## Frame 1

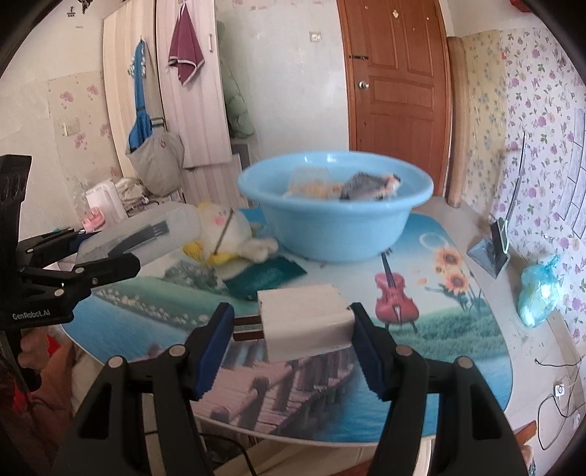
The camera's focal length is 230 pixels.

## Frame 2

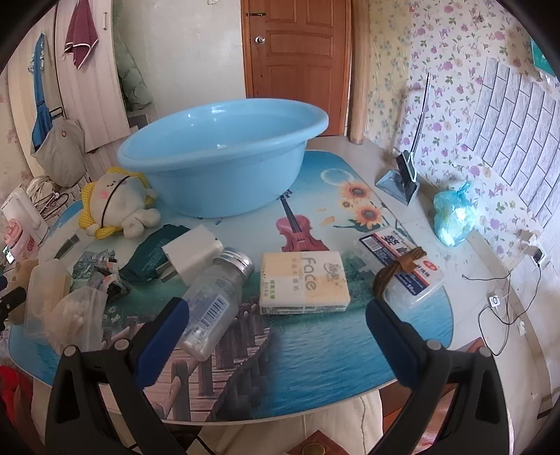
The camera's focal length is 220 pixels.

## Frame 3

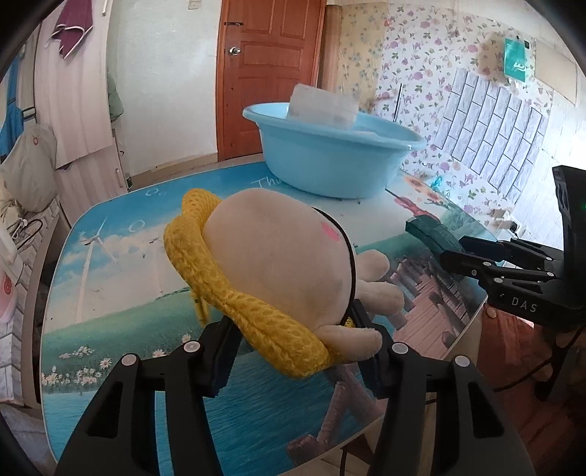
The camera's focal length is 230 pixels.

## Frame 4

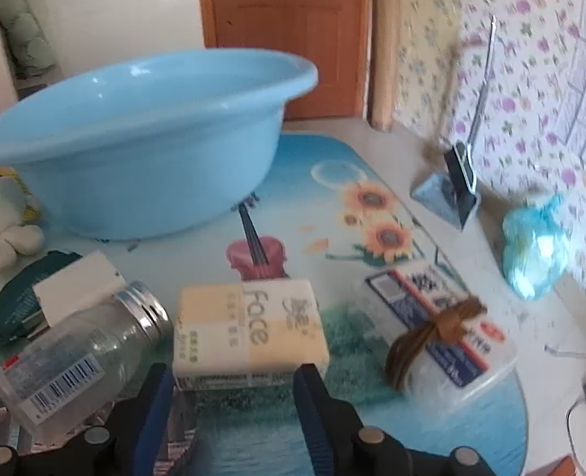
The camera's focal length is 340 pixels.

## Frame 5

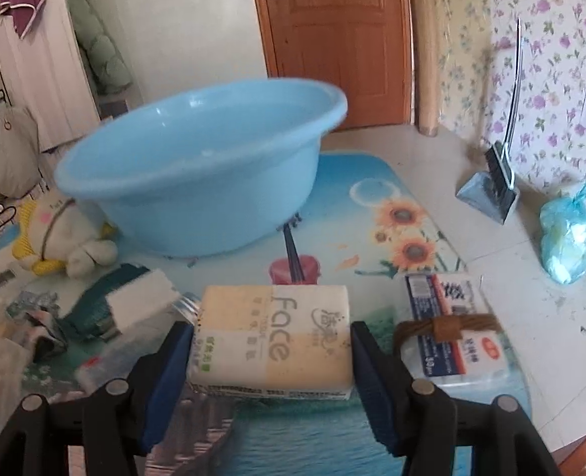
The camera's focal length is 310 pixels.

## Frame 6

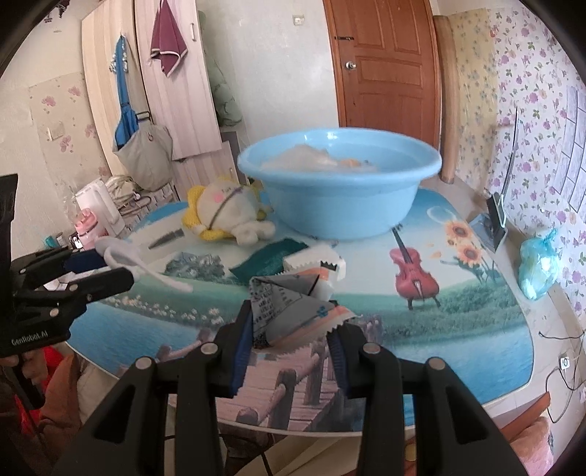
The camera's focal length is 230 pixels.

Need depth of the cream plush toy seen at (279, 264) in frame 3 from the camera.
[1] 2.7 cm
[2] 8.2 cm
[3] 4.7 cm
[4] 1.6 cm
2
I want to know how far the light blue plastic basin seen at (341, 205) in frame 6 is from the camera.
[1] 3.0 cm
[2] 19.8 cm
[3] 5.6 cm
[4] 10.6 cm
2
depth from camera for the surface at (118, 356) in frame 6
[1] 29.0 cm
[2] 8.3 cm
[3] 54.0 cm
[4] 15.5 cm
4
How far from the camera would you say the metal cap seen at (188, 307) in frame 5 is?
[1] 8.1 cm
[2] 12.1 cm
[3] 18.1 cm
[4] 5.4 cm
3
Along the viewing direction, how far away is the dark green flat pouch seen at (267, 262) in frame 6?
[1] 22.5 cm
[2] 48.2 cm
1
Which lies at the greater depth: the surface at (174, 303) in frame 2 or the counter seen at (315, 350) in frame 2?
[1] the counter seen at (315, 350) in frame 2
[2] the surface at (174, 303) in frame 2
1
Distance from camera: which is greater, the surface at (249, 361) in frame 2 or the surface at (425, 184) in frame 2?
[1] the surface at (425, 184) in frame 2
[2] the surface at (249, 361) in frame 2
1
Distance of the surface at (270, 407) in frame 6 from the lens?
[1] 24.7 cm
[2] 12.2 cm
2
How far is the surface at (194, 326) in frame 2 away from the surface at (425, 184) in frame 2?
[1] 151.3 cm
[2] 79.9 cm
1
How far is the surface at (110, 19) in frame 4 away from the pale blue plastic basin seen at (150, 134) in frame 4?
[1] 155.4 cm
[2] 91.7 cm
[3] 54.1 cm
1
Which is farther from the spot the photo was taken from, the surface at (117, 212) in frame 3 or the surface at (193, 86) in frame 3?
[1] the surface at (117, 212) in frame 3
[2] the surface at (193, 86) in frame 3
2
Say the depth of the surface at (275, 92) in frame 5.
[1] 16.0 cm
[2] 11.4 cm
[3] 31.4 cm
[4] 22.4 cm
3
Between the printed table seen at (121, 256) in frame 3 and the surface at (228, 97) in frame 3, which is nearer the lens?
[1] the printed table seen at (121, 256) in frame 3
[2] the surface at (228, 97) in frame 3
1
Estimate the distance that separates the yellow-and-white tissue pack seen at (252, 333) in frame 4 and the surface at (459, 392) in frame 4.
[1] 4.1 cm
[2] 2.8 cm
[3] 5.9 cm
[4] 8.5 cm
4
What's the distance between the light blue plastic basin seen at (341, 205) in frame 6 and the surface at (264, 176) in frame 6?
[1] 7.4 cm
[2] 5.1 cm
1
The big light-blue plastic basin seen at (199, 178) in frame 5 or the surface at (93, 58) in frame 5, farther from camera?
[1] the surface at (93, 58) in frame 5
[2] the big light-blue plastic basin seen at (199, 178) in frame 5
1
